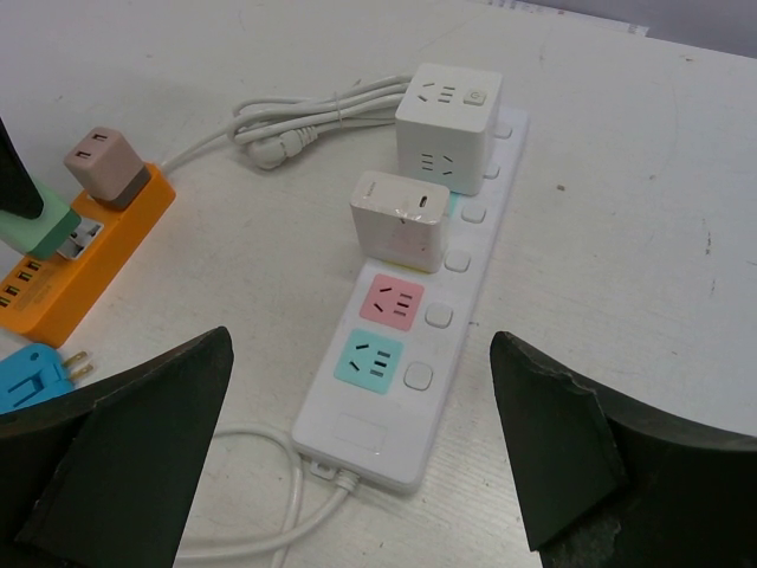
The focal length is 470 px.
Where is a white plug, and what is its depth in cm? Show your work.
Position in the image: (400, 218)
Edge pixels: (352, 210), (445, 231)
Apparent size = sqrt((445 - 352)**2 + (231 - 210)**2) = 95 px
True size ~ 5.6 cm
Distance from the camera = focal length * true size / apparent size = 470 * 5.6 / 95 = 27.7 cm
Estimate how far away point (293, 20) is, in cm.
50.7
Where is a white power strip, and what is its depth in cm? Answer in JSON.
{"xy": [374, 402], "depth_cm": 26.7}
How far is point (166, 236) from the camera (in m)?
0.375
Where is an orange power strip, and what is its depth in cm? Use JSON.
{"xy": [45, 295], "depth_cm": 31.9}
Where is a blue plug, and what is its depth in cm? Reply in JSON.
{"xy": [36, 375], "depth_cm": 30.9}
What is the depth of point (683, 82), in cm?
41.8
